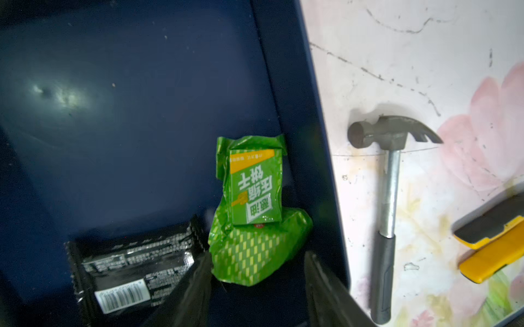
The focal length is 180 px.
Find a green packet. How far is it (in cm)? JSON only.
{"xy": [250, 156], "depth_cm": 10.2}
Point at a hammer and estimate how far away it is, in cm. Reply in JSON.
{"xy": [388, 132], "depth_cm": 12.4}
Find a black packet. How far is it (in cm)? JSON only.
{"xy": [128, 271], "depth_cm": 10.3}
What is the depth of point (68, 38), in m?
0.094
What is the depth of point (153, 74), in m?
0.104
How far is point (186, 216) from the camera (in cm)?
12.1
